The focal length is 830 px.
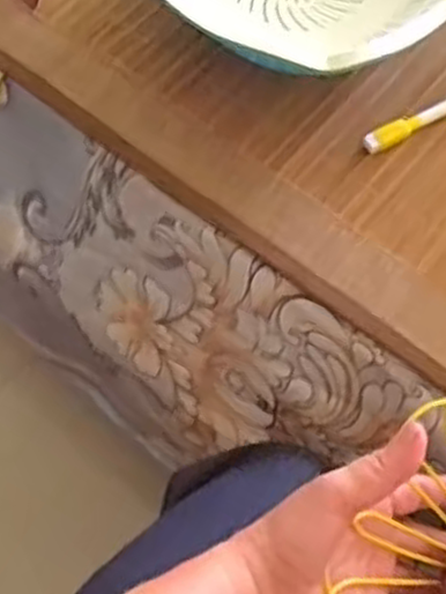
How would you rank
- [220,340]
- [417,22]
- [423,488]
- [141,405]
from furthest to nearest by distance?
[141,405] > [220,340] > [417,22] > [423,488]

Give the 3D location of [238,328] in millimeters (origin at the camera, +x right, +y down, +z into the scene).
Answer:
(11, 22, 597)

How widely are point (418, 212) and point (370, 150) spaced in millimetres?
56

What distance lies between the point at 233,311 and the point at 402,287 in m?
0.121

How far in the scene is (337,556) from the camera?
44.8cm

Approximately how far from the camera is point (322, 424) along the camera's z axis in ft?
1.940

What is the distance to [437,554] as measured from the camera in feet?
1.636

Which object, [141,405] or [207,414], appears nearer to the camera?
[207,414]

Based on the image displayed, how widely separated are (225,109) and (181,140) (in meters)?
0.042

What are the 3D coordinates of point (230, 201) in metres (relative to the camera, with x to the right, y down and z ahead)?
(0.005, -0.066, 0.572)

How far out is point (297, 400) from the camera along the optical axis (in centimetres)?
59.1

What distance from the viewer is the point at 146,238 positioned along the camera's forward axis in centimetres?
61.5

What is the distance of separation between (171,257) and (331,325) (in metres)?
0.129

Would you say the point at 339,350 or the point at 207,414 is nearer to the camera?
the point at 339,350

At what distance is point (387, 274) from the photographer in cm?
55.0

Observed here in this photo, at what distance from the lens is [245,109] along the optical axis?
60.6 centimetres

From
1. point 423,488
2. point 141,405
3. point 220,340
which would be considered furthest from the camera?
point 141,405

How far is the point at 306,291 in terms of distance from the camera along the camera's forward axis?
557 mm

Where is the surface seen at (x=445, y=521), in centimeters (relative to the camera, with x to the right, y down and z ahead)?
(12.9, 13.0, 49.8)

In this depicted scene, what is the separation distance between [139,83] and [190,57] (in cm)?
4.5

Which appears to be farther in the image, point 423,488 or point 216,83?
point 216,83

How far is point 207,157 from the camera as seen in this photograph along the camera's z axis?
587 mm

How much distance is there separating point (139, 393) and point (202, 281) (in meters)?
0.141
